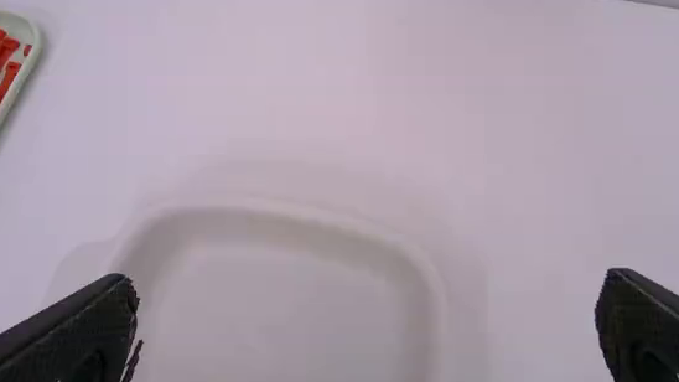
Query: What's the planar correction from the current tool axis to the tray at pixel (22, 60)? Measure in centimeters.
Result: Left by 26.3 centimeters, down by 4.5 centimeters
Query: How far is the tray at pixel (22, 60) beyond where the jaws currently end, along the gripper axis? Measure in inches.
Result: 10.9 inches
